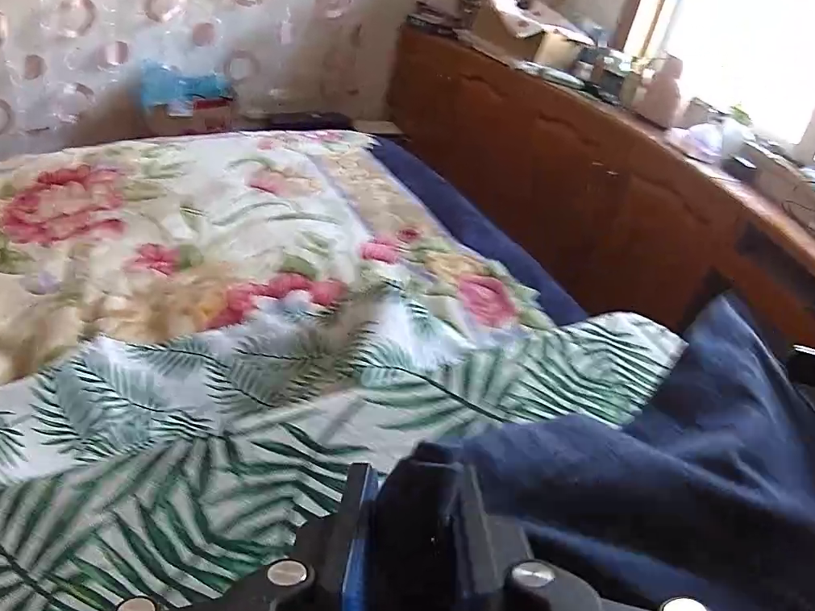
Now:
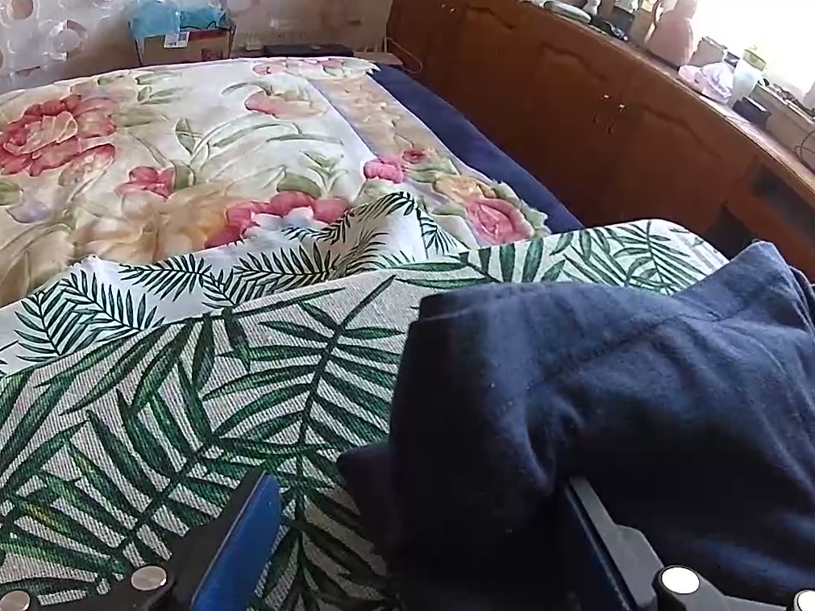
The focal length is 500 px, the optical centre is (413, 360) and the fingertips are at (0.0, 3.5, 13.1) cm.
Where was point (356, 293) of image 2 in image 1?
[331, 415]
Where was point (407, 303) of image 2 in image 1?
[373, 422]
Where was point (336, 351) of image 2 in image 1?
[313, 466]
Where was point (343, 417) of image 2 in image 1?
[317, 522]
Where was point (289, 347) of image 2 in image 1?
[275, 463]
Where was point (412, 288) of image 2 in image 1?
[378, 409]
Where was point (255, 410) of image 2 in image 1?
[247, 516]
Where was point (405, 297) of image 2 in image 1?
[372, 416]
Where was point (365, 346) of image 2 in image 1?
[337, 462]
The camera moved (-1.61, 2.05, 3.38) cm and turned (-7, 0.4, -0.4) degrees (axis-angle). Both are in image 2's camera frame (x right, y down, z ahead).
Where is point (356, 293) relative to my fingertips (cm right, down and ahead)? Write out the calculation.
Match in image 1: (331, 415)
Lens distortion: small
Without the rotation = (331, 415) rotated by (7, -0.4, 0.4) degrees = (328, 353)
Shift in y = 353 − 293 = 60 px
Pixels from centre = 353 − 360 = -7 px
Depth = (focal length × move down − pixels from centre × move ahead) / shift = (500 × 2.05 − (-7) × 3.38) / 60 = (1025 − (-23.66)) / 60 = 1048.66 / 60 = 17.5 cm
Right of the camera = (x − centre x) × depth / focal length = (356 − 413) × 17.5 / 500 = -2.0 cm
Down from the camera = (y − centre y) × depth / focal length = (293 − 360) × 17.5 / 500 = -2.3 cm
Offset = (right, down, depth) − fingertips = (-2.0, -2.3, 17.5) − (0.0, 3.5, 13.1) = (-2.0, -5.8, 4.4) cm
If I closed now, would that point be between the fingertips? no
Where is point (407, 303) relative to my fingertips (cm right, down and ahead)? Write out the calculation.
Match in image 1: (373, 422)
Lens distortion: small
Without the rotation = (373, 422) rotated by (7, -0.4, 0.4) degrees = (370, 360)
Shift in y = 360 − 303 = 57 px
Pixels from centre = 360 − 360 = 0 px
Depth = (focal length × move down − pixels from centre × move ahead) / shift = (500 × 2.05 − 0 × 3.38) / 57 = (1025 − 0) / 57 = 1025 / 57 = 18.0 cm
Right of the camera = (x − centre x) × depth / focal length = (407 − 413) × 18.0 / 500 = -0.2 cm
Down from the camera = (y − centre y) × depth / focal length = (303 − 360) × 18.0 / 500 = -2.1 cm
Offset = (right, down, depth) − fingertips = (-0.2, -2.1, 18.0) − (0.0, 3.5, 13.1) = (-0.2, -5.6, 4.9) cm
If I closed now, would that point be between the fingertips? no
